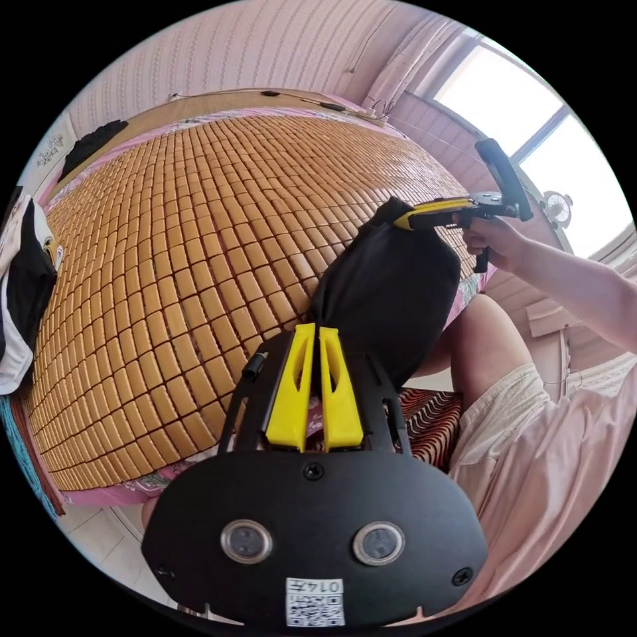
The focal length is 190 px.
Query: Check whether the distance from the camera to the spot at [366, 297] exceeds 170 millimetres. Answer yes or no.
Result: Yes
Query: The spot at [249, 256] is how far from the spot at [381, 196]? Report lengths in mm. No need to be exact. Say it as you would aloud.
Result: Three hundred twenty-four millimetres
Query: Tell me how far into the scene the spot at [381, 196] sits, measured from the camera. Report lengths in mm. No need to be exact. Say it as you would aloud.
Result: Three hundred forty-five millimetres
